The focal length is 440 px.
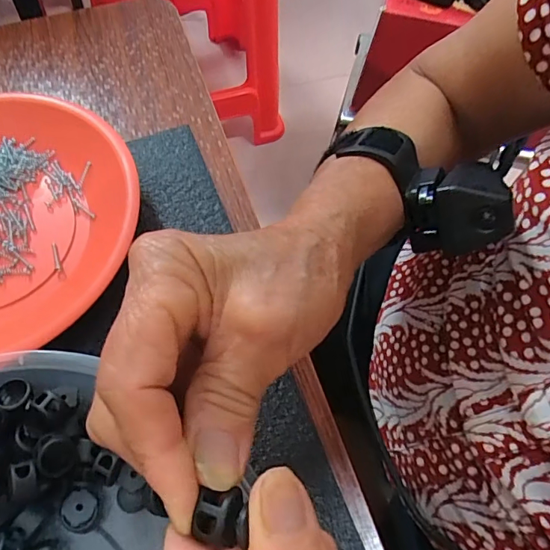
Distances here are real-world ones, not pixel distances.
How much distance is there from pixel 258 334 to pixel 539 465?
0.200 metres

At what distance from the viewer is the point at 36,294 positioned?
23.5 centimetres

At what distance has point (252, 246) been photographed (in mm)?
147

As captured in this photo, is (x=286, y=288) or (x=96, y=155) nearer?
(x=286, y=288)

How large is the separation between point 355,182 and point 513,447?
0.559 feet

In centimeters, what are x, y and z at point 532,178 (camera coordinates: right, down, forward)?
(12.8, -4.9, 24.4)

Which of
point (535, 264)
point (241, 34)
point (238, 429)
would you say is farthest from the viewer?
point (241, 34)

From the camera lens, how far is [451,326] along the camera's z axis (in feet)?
0.972

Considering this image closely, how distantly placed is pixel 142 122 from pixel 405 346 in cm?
25.7

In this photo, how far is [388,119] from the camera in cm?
26.6

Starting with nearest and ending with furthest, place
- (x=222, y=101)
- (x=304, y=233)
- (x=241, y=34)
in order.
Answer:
(x=304, y=233)
(x=222, y=101)
(x=241, y=34)

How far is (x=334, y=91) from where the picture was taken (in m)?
1.083

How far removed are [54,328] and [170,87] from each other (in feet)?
0.748

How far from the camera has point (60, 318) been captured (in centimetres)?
21.1

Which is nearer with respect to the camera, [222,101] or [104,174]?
[104,174]

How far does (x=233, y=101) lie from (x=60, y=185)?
680 mm

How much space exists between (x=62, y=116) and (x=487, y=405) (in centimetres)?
31.7

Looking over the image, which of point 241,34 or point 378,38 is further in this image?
point 241,34

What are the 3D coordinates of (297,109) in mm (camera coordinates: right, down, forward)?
(46, -393, 1045)

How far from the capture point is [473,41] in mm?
251

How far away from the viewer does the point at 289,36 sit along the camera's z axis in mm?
1018

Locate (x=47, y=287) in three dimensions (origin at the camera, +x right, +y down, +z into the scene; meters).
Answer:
(-0.134, 0.007, 0.238)

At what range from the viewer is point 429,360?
0.300 meters
